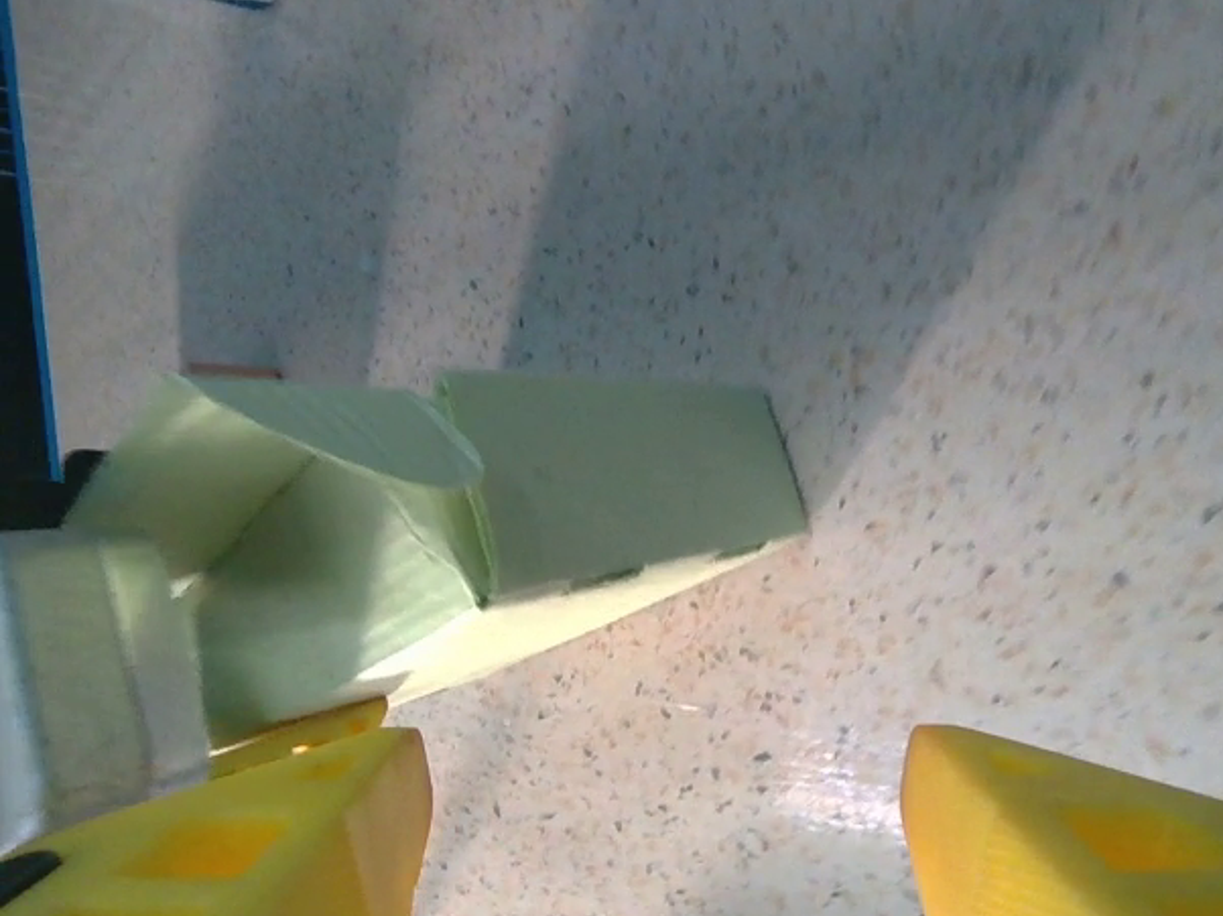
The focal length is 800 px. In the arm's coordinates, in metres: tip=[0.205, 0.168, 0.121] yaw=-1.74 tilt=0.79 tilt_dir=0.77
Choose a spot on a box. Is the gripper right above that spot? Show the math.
Box: pixel (610, 490)
Spot straight below the gripper: (976, 616)
Offset right in the image ~ -0.047 m
Offset up in the image ~ 0.031 m
Image right, in the arm's axes = (cos(yaw), sin(yaw)) = (cos(-1.74), sin(-1.74)) = (-0.168, -0.986)
Image up, in the arm's axes = (-sin(yaw), cos(yaw)) = (0.986, -0.168)
Move = offset right * image right + offset up * image up = -0.047 * (-0.168, -0.986) + 0.031 * (0.986, -0.168) = (0.038, 0.041) m
New position = tip + move = (0.205, 0.168) + (0.038, 0.041) = (0.243, 0.209) m
Distance to move = sqrt(0.038**2 + 0.041**2) = 0.056 m
Lined up (within 0.02 m)? 0.056 >= 0.02, so no
